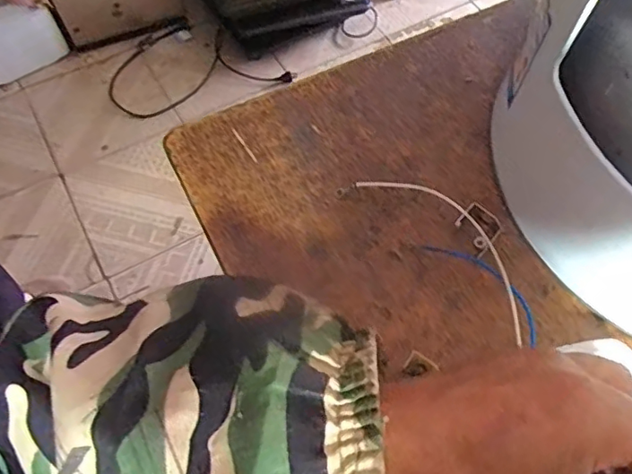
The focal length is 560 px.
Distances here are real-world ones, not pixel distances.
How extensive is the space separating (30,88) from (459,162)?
1.162 m

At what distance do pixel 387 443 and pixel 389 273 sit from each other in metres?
0.123

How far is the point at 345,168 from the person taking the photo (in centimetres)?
34.2

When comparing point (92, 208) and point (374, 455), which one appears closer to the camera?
point (374, 455)

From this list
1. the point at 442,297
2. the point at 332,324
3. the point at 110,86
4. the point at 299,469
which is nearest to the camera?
the point at 299,469

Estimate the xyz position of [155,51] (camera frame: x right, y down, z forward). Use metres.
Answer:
(-0.356, -0.413, 1.230)

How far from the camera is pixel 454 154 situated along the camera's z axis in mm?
351

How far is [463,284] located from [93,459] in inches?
7.91

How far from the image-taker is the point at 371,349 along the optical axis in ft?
0.775

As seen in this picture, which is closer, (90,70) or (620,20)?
(620,20)

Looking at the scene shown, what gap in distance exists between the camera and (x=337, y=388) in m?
0.224

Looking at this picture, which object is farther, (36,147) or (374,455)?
(36,147)

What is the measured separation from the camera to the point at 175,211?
1.199m

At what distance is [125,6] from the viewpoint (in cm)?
118.3

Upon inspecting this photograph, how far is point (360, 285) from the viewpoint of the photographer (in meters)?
0.313

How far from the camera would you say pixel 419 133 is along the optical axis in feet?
1.161

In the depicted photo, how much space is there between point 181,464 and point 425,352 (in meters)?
0.142

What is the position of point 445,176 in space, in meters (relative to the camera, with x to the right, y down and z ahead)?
(0.082, -0.038, 0.345)

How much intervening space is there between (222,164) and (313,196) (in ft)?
0.195

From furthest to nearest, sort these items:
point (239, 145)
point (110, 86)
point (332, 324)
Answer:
point (110, 86)
point (239, 145)
point (332, 324)

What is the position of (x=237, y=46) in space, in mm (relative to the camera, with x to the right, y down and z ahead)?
(-182, -442, 1271)

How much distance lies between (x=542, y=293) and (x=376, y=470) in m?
0.162

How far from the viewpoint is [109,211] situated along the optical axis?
1.204 meters
